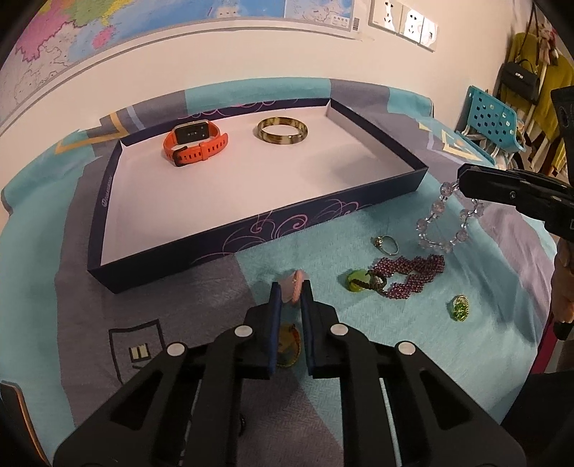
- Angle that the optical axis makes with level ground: 53 deg
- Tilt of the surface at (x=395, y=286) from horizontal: 0 deg
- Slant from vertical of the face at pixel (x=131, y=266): 1 deg
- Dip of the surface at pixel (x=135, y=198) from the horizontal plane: 1 deg
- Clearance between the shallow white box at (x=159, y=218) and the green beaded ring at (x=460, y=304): 10 cm
